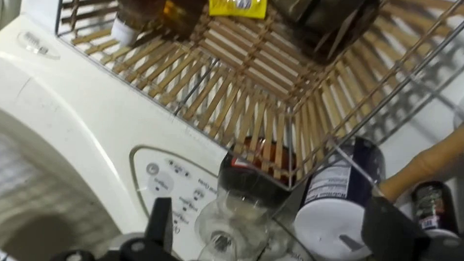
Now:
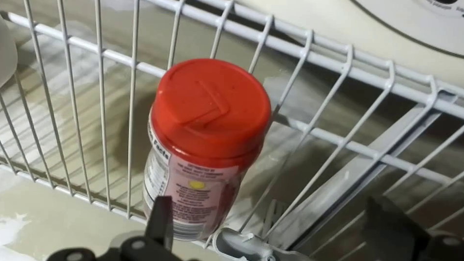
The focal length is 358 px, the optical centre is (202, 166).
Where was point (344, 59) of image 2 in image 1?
out of view
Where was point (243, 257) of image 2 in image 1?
out of view
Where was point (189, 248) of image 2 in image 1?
out of view
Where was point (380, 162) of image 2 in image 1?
out of view
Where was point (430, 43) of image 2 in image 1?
out of view
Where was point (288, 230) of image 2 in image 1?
out of view
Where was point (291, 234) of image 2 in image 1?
out of view
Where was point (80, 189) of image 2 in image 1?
out of view
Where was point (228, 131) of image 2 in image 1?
out of view
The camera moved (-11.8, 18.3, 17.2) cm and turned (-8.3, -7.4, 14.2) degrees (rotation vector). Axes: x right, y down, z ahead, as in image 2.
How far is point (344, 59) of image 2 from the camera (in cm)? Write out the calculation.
Same point in image 1: out of view, so can't triangulate
Estimated depth: about 21.3 cm
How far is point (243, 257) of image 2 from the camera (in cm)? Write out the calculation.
Same point in image 1: out of view, so can't triangulate
Estimated depth: about 35.1 cm
